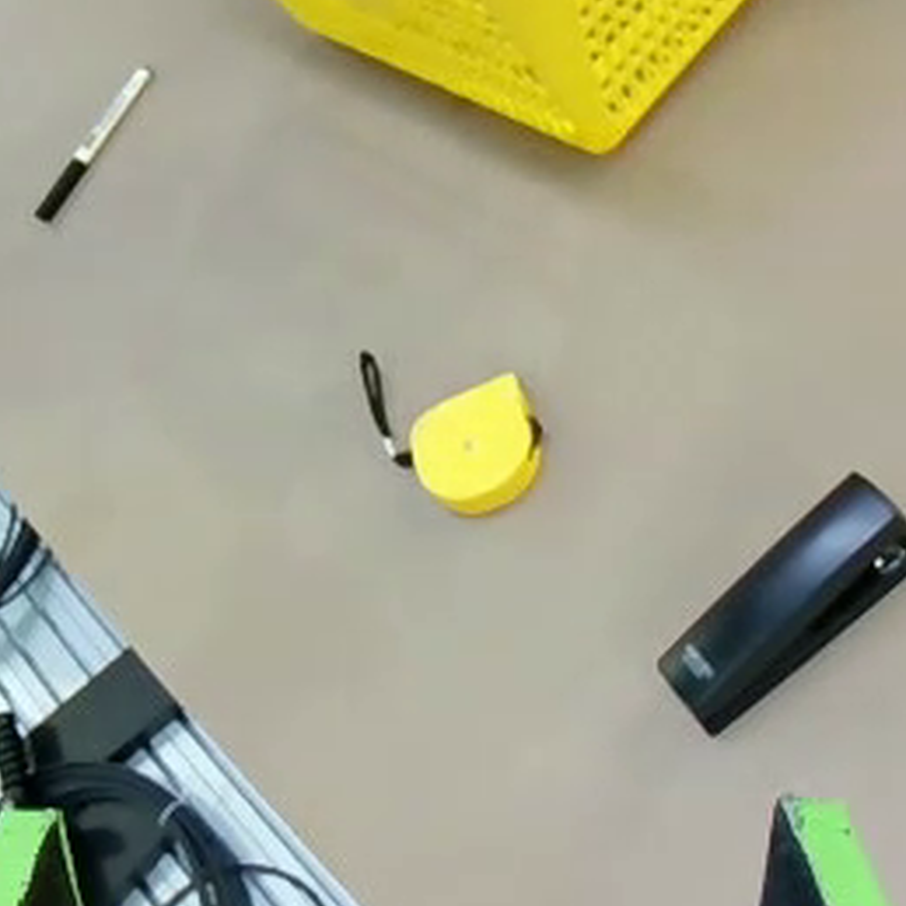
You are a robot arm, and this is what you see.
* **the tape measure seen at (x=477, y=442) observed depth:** 59.4 cm
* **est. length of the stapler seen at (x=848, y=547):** 11.2 cm
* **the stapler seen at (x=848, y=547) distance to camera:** 46.7 cm
